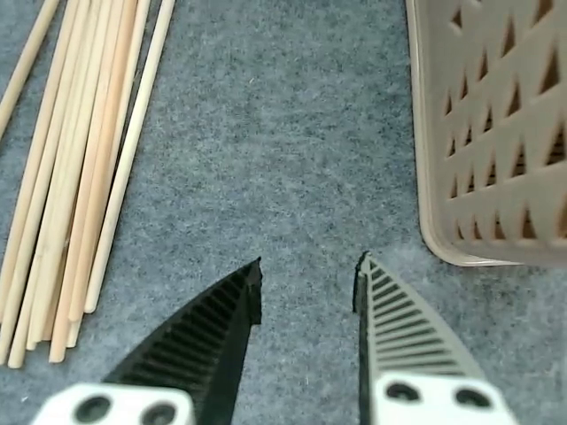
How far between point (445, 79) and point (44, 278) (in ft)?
0.61

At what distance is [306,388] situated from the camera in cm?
17.3

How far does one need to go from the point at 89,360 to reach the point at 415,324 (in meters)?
0.15

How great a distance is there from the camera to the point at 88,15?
0.19 metres

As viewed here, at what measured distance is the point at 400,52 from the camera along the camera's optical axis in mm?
184

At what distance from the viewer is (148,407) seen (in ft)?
0.24

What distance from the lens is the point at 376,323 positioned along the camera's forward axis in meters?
0.10

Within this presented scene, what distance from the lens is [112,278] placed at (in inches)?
7.19

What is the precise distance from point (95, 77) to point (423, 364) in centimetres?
18.0

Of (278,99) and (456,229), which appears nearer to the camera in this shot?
(456,229)

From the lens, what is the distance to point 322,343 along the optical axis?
6.85 inches

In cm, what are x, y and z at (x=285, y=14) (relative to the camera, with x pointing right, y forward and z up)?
(0.1, 18.9, 9.3)

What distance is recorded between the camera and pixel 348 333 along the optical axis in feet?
0.57

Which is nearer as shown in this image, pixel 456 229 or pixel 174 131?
pixel 456 229

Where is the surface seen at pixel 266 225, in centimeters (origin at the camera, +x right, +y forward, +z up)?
(-0.8, 18.0, -0.6)

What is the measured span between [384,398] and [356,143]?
12.7 cm

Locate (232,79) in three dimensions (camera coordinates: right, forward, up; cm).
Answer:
(-2.4, 18.7, 6.2)

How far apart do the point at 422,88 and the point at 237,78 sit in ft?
0.28

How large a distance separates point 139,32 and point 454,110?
0.475ft

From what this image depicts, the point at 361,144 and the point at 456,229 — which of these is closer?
the point at 456,229

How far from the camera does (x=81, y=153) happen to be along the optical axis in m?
0.18
